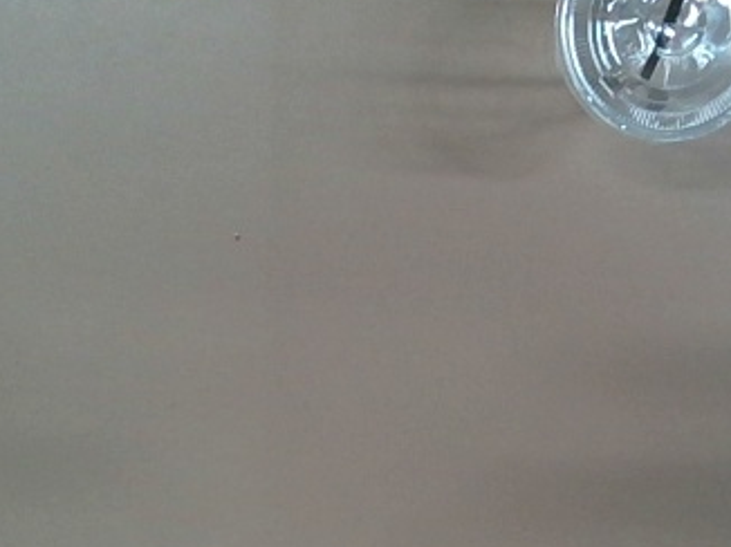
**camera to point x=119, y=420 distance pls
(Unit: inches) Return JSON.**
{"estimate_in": 22.3}

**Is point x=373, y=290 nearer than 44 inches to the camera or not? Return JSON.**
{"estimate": true}

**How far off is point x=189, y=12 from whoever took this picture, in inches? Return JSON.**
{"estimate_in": 20.7}

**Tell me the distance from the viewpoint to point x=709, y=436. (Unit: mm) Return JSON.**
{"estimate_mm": 545}

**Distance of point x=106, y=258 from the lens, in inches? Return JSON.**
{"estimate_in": 21.7}

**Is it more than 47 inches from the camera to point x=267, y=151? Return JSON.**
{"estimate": false}

